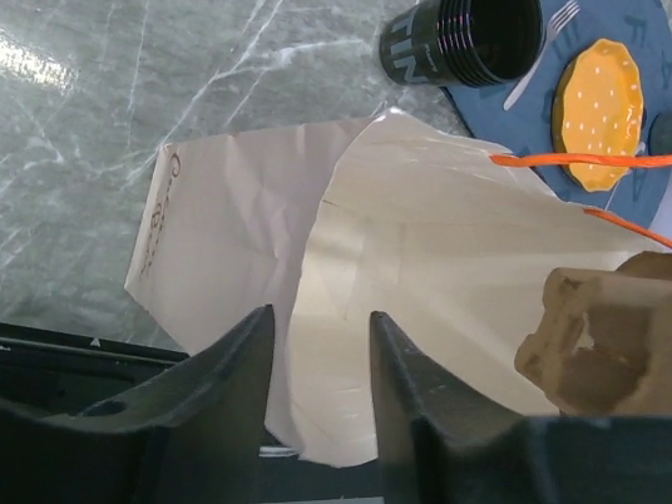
Operator: which way to nudge the arm for the lidless black cup at (472, 49), left or right
Robot: right
Operator: How far ahead, along the approach direction, is the lidless black cup at (472, 49) from the gripper fingers?
Robot: 0.272m
